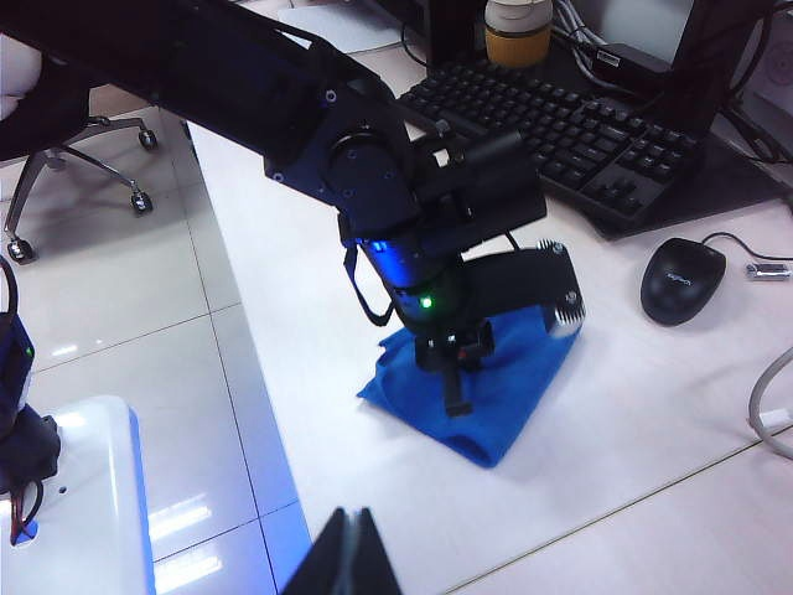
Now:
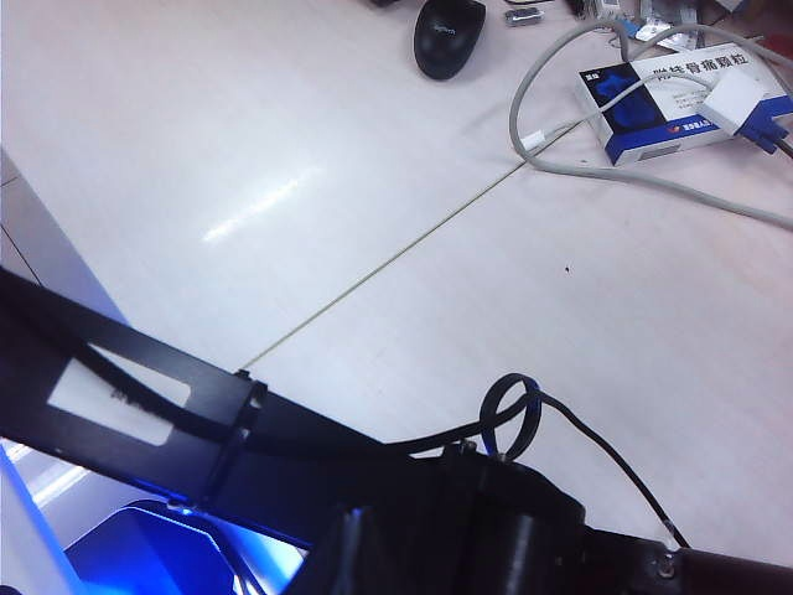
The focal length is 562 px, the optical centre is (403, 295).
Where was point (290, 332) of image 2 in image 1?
[460, 581]
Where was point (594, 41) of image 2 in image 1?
out of view
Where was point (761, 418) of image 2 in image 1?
out of view
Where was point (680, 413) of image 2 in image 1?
out of view
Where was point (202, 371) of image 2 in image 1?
moved
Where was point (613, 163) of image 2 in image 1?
out of view
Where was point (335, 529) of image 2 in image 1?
on the gripper
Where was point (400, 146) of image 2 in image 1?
[613, 391]
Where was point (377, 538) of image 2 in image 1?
on the gripper
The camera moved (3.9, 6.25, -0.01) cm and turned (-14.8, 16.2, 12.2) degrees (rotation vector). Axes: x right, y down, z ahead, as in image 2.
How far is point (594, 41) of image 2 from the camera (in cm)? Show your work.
Match in image 1: out of view, so can't triangulate
Estimated depth ≈ 58.3 cm
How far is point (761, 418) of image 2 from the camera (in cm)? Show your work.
Match in image 1: out of view, so can't triangulate
Estimated depth ≈ 41.7 cm
